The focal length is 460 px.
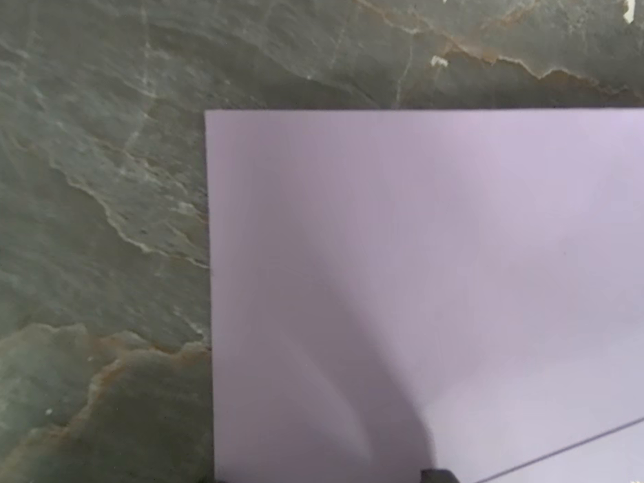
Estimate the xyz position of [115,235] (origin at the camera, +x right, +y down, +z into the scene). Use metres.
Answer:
(-0.039, -0.001, 0.087)

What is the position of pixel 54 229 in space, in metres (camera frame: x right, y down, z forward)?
(-0.048, -0.002, 0.083)

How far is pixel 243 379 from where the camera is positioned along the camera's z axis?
0.10 meters

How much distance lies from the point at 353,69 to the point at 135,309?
0.216 feet

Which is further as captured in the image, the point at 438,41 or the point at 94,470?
the point at 438,41

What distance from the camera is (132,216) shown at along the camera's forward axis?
0.09 m

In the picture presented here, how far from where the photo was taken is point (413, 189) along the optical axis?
0.347 feet

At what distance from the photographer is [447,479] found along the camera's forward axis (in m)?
0.09

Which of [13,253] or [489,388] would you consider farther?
[489,388]

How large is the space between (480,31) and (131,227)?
9.3 centimetres

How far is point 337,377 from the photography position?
0.10 metres

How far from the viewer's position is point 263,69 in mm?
96

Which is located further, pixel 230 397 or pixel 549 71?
pixel 549 71

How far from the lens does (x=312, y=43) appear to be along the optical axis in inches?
3.91

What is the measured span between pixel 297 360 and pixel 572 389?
69 millimetres

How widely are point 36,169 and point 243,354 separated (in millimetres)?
50

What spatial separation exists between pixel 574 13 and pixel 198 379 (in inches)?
5.15

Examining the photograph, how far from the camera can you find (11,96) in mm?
80

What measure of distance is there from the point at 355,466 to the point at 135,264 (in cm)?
6.2

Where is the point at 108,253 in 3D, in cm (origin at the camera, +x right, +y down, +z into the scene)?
(-4.0, 0.2, 8.7)

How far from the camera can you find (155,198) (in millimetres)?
89
